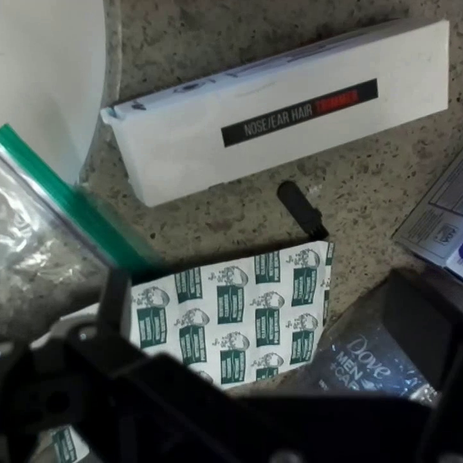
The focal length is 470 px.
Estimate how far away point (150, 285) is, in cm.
25.6
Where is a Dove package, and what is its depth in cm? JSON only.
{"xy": [357, 363], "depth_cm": 29.4}
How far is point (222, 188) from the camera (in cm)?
26.1
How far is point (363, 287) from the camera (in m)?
0.316
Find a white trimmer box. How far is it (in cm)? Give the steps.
Position in the image: (279, 116)
Opposite edges: (123, 159), (448, 57)
Apparent size = sqrt((448 - 123)^2 + (159 - 57)^2) = 341 px
Actual size: about 15.7 cm
Distance from the camera = focal length * actual size / apparent size = 470 * 15.7 / 341 = 21.6 cm
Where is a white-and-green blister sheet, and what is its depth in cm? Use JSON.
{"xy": [231, 322], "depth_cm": 28.4}
